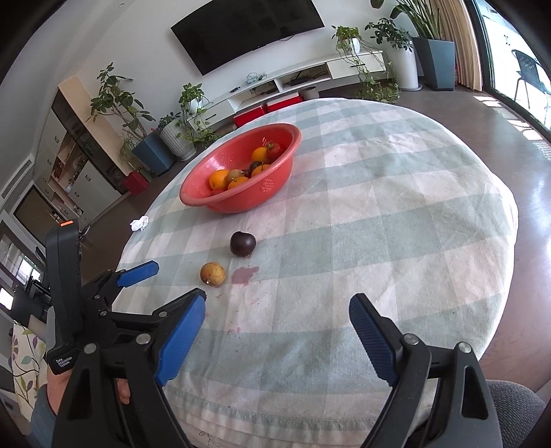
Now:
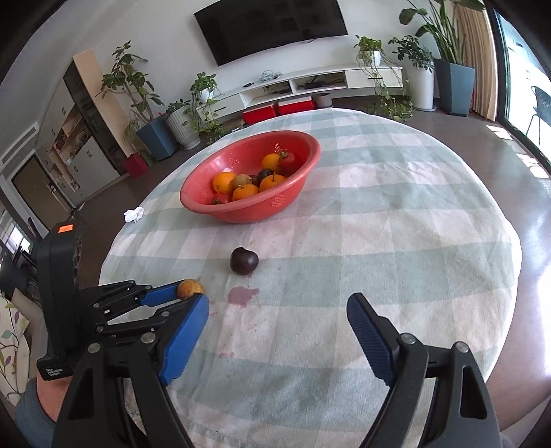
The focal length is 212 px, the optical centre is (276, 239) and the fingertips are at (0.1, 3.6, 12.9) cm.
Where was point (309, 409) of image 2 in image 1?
[314, 372]
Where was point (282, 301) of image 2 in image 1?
[280, 273]
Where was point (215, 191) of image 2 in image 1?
[212, 188]
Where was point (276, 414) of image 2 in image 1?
[283, 380]
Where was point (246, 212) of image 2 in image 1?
[240, 200]
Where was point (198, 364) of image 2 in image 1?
[209, 343]
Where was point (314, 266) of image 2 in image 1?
[307, 239]
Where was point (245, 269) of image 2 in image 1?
[244, 250]
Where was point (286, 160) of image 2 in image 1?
[272, 150]
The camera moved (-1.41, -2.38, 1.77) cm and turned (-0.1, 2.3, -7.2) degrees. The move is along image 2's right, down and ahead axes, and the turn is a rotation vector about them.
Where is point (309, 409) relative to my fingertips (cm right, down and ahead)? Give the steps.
In image 1: (314, 372)
Lens distortion: too large to triangulate
Estimated depth ≈ 11.9 cm
Right of the camera ≈ 2.5 cm
Down from the camera ≈ 12.7 cm
From the fingertips = (right, down, depth) − fingertips = (2.5, 12.7, 11.9) − (0.1, 3.6, 12.9) = (2.4, 9.1, -1.0) cm
Between the fingers? no
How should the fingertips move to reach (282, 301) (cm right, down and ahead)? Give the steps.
In image 1: (280, 273)
Lens distortion: small
Without the rotation = (280, 273) rotated by (0.1, -2.3, 7.2) degrees = (267, 272)
Disparity in y = 272 − 301 = -29 px
Pixels from centre = 272 − 239 = 33 px
Depth = (focal length × move down − pixels from centre × move ahead) ÷ disparity = (212 × (-2.38) − 33 × 1.77) ÷ (-29) = (-504.56 − 58.41) ÷ (-29) = -562.97 ÷ (-29) = 19.4 cm
Right of the camera = (x − centre x) × depth ÷ focal length = (282 − 276) × 19.4 ÷ 212 = 0.5 cm
Down from the camera = (y − centre y) × depth ÷ focal length = (301 − 239) × 19.4 ÷ 212 = 5.7 cm
From the fingertips = (right, down, depth) − fingertips = (0.5, 5.7, 19.4) − (0.1, 3.6, 12.9) = (0.4, 2.1, 6.5) cm
Between the fingers? no
